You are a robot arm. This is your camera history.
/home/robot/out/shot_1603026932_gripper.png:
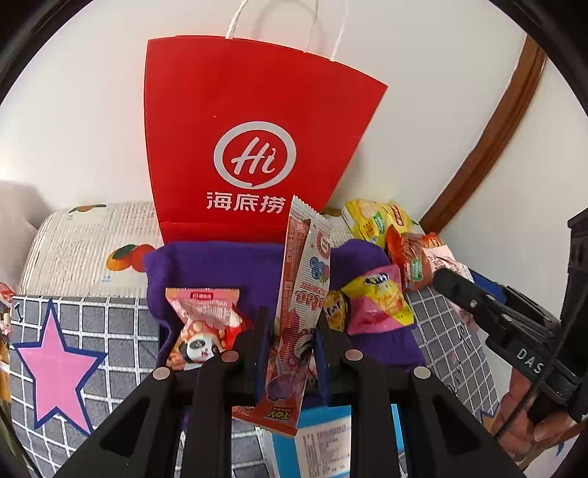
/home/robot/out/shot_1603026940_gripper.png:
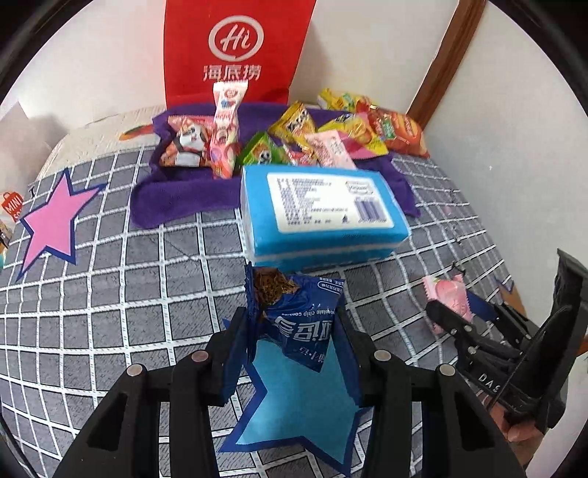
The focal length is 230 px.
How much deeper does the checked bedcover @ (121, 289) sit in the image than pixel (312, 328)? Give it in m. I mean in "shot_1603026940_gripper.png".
Depth difference is 0.053 metres.
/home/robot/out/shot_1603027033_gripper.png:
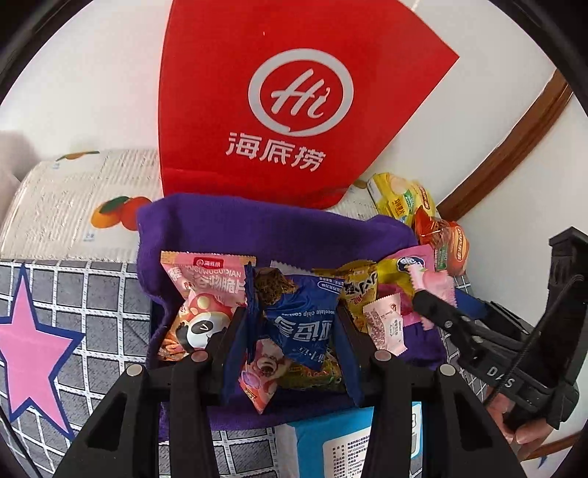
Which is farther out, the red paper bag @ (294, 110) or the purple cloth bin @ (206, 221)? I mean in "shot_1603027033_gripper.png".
The purple cloth bin is more distant.
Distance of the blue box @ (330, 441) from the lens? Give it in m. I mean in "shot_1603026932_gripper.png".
Depth: 0.156 metres.
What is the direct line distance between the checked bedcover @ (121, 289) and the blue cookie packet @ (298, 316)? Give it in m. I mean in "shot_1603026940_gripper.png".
approx 0.168 metres
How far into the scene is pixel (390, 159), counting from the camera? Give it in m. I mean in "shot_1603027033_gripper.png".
Depth: 0.385 metres.
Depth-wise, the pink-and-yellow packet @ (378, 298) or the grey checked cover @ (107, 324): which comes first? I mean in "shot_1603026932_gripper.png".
The grey checked cover, by the look of it.
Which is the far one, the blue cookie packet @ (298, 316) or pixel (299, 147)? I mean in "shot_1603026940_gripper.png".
Pixel (299, 147) is further away.
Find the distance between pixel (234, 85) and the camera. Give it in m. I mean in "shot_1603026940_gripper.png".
0.188 metres.
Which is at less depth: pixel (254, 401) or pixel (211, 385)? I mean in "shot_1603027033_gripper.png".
That's pixel (211, 385).
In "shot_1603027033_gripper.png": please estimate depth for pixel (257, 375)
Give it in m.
I'd estimate 0.140 metres.
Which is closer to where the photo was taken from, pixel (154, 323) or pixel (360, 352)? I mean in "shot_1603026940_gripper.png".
Pixel (360, 352) is closer to the camera.
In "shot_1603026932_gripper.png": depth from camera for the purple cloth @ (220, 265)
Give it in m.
Around 0.283 metres.
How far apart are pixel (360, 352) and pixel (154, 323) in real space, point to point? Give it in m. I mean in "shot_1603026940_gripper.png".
Best guess: 0.164 metres.
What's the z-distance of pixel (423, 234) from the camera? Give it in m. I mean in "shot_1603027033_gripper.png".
It's about 0.318 metres away.
